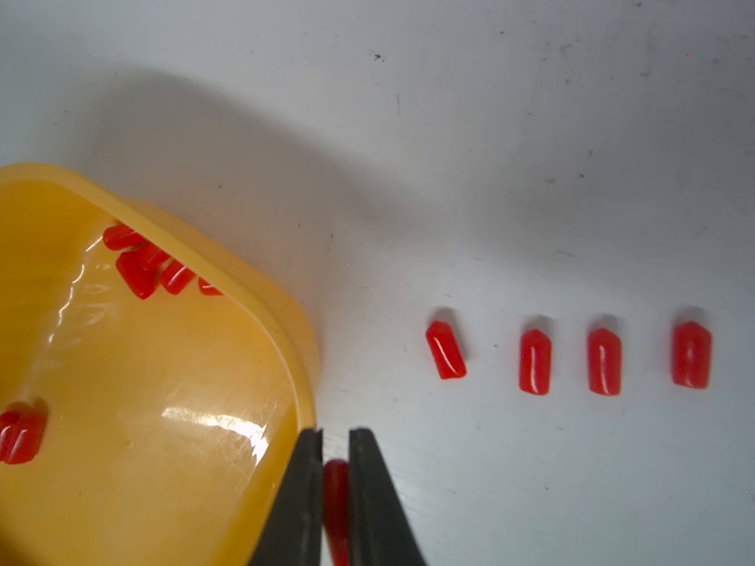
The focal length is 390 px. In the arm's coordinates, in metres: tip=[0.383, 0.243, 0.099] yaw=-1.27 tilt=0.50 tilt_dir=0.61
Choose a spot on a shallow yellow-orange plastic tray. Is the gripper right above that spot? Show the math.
Shallow yellow-orange plastic tray: pixel (173, 383)
Spot straight below the gripper: (358, 347)
Error right in the picture ~ -0.092 m
Error up in the picture ~ -0.020 m
Picture right, in the arm's axes = (cos(yaw), sin(yaw)) = (cos(-1.27), sin(-1.27)) = (0.296, -0.955)
Picture up, in the arm's axes = (-sin(yaw), cos(yaw)) = (0.955, 0.296)
Move = error right * picture right + error up * picture up = -0.092 * (0.296, -0.955) + (-0.020) * (0.955, 0.296) = (-0.046, 0.082) m
New position = tip + move = (0.383, 0.243) + (-0.046, 0.082) = (0.337, 0.325) m
Length of the move = sqrt((-0.046)**2 + 0.082**2) = 0.094 m
Lined up (within 0.02 m)? 0.094 >= 0.02, so no
